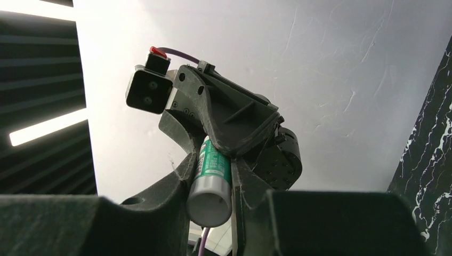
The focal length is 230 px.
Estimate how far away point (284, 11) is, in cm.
56.0
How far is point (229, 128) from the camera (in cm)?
15.6
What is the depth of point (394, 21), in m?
0.527
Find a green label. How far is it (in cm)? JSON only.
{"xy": [214, 164], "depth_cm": 11.6}
